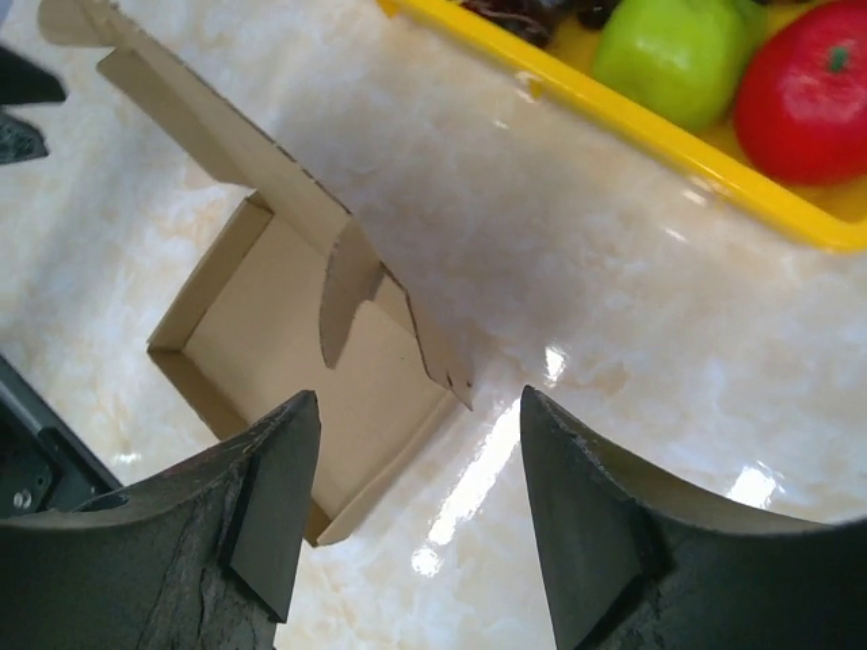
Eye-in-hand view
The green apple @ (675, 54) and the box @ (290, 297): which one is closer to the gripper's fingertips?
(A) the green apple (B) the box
(A)
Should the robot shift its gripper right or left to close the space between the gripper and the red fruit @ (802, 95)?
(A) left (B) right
(B)
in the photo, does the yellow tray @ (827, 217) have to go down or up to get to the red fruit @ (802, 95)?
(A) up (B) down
(A)
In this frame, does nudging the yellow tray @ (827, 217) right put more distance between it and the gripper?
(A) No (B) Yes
(B)
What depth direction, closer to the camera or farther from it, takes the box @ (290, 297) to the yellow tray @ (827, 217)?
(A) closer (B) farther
(A)
